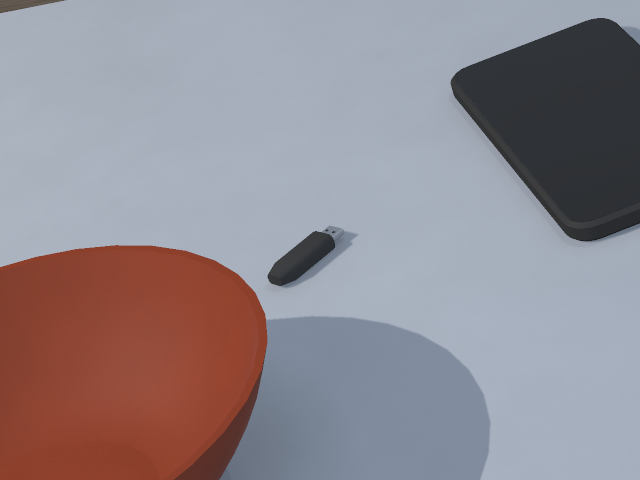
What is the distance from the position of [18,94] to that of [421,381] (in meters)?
0.358

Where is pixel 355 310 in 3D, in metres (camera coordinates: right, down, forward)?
(0.013, 0.025, 0.787)

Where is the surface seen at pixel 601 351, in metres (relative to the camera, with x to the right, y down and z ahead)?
(0.092, 0.036, 0.724)

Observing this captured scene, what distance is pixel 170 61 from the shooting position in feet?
3.322

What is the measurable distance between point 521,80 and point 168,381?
21.5 cm

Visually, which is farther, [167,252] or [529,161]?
[529,161]

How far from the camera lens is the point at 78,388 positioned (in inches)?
30.34

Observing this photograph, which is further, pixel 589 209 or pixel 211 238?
pixel 211 238

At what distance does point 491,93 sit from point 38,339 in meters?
0.217

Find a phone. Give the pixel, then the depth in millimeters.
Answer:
(566, 122), 843 millimeters

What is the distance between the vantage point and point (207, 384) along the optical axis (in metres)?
0.737

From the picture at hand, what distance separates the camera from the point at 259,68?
0.979 metres

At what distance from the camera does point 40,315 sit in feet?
2.553

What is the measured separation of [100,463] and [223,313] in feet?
0.217

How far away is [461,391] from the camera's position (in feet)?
2.384

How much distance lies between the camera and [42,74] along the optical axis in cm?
104.1

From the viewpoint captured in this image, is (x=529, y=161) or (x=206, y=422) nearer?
(x=206, y=422)

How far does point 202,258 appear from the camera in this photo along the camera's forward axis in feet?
2.445
